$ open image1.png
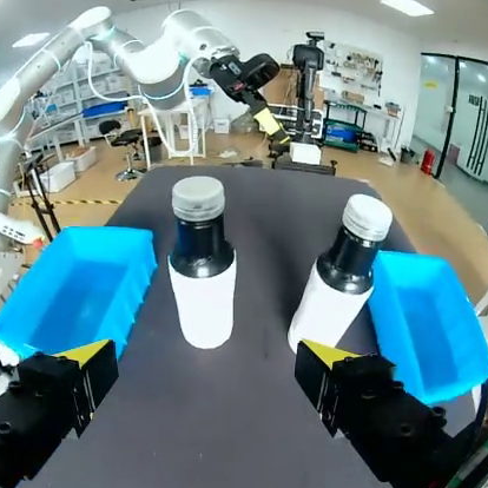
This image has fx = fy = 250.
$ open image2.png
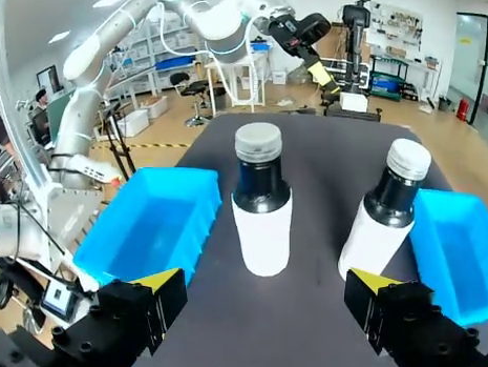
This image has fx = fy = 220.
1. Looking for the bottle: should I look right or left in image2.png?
right
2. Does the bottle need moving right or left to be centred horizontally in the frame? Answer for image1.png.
left
